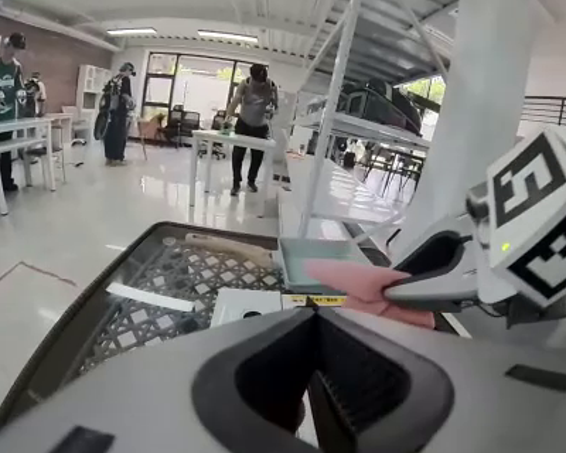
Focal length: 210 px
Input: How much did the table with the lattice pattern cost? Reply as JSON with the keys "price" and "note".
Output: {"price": null, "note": "The photo doesn't show what the table cost, so I can't tell."}
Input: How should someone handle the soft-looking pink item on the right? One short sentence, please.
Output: Grip it gently and lift it slowly so it doesn't slip or catch on anything nearby.
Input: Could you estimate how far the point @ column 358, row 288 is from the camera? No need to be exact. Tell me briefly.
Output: It's roughly 206 millimeters from the lens.
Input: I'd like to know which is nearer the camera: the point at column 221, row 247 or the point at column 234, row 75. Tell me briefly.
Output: It's the point at column 221, row 247.
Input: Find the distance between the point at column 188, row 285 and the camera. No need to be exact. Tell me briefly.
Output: That's 384 millimeters.
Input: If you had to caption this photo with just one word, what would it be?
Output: Robotics
